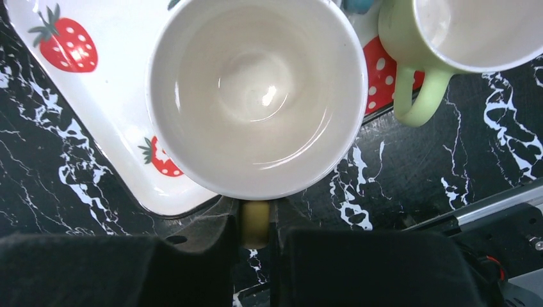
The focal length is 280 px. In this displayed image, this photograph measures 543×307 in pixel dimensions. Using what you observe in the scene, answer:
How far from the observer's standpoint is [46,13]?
0.819 feet

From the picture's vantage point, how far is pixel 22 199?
309mm

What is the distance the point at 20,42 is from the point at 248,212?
30.4 centimetres

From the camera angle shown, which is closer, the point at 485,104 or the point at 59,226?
the point at 485,104

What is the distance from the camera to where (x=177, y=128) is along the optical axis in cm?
10.6

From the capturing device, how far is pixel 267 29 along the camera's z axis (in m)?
0.11

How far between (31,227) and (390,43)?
41.5 cm

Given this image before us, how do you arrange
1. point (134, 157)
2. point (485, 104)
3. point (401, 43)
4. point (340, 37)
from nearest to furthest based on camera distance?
point (340, 37) → point (401, 43) → point (485, 104) → point (134, 157)

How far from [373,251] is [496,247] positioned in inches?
12.92

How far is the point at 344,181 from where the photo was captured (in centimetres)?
27.3

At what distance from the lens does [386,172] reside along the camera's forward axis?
26.7cm

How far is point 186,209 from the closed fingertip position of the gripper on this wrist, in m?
0.15

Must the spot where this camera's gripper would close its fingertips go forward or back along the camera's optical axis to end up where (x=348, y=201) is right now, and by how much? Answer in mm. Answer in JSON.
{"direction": "forward", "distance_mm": 128}

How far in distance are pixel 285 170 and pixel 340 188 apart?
17.4cm

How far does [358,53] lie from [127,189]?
279mm

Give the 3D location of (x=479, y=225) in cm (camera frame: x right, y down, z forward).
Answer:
(20.3, 6.8, 26.8)

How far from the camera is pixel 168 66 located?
0.10m

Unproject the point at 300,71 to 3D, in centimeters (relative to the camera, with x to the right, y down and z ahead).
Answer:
(1.3, -3.7, 12.2)

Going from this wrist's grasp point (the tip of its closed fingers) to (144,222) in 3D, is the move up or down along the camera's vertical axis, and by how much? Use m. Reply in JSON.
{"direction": "down", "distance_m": 0.056}

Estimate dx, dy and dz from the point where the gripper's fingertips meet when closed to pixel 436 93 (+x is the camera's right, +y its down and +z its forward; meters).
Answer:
(0.103, -0.054, 0.009)

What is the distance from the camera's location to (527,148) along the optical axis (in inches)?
9.84

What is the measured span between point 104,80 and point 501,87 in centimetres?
36.1

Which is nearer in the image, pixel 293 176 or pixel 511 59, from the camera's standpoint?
pixel 293 176

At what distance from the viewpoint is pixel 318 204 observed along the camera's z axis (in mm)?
281

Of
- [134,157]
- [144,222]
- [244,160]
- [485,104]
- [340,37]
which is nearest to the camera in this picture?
[340,37]

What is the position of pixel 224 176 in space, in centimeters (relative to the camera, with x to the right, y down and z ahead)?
(-1.9, 0.8, 11.1)

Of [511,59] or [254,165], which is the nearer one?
[254,165]
